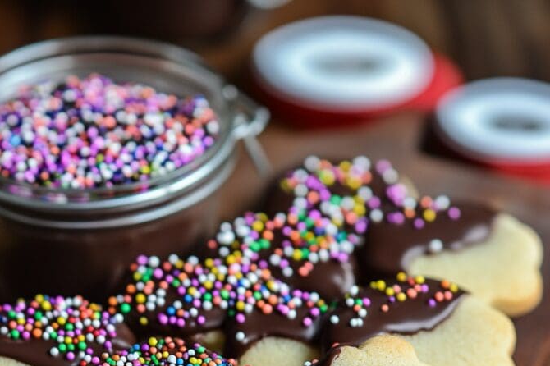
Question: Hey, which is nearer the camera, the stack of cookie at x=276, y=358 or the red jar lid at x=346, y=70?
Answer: The stack of cookie.

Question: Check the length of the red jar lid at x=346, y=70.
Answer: 8.4 cm.

